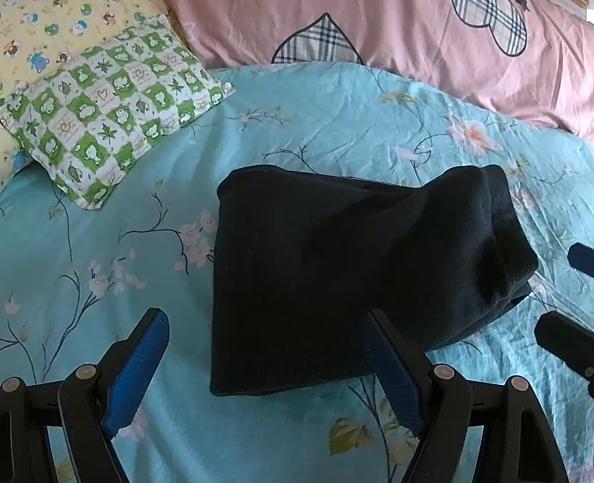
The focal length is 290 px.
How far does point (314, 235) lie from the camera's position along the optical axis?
0.193 meters

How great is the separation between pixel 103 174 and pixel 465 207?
393 millimetres

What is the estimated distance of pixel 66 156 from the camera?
0.899 feet

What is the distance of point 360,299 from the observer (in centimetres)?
16.5

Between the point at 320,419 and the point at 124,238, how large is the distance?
0.240 meters

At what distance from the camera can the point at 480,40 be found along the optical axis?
391mm

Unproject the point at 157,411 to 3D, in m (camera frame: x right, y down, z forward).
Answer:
(-0.088, 0.114, 0.154)

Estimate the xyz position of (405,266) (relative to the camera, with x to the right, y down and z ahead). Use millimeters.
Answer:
(68, 15, 174)

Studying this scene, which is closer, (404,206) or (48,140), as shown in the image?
(404,206)

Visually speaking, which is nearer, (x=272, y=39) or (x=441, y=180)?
(x=441, y=180)

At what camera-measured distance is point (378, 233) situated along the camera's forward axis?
0.615ft

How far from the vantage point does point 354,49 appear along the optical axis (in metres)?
0.459

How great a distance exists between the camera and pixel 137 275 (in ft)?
0.754

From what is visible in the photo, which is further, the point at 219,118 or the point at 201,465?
the point at 219,118

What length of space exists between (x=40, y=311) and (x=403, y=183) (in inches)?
16.09

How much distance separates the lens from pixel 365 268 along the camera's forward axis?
0.175 metres

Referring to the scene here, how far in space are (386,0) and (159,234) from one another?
1.739 feet

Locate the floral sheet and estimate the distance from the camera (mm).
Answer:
(318,113), 427 mm
